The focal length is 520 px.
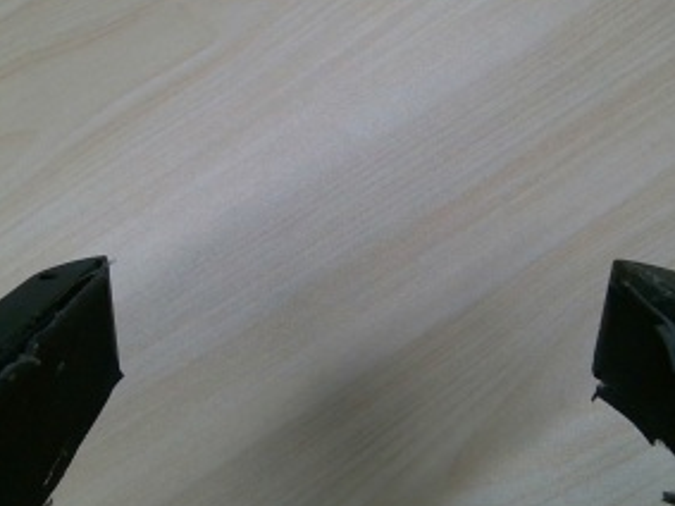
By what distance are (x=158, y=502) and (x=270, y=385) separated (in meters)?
0.05

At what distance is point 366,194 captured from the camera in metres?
0.17

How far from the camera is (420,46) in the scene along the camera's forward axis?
18.0 centimetres

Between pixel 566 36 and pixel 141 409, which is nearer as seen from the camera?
pixel 141 409

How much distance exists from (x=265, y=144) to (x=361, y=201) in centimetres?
3.8

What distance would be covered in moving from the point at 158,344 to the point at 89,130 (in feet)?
0.27

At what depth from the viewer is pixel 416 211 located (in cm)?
16.5

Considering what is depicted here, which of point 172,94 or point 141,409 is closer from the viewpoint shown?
point 141,409

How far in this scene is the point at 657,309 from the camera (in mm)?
80

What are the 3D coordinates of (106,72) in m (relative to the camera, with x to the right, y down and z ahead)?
(-0.084, -0.065, 0.183)

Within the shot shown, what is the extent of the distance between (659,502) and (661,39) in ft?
0.47

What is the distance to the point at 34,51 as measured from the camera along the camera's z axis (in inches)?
7.33

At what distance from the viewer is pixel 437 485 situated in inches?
5.73

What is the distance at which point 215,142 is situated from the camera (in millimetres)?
174

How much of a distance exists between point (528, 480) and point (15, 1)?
244mm

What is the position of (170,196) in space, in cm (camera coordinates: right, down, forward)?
(-5.6, -1.9, 16.9)

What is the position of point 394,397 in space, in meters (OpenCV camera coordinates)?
(0.016, 0.042, 0.152)

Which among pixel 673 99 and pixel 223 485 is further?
pixel 673 99

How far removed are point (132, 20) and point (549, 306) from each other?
0.577 ft

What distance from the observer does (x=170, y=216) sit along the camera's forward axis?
0.551ft

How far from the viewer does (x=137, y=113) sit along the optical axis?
0.584ft
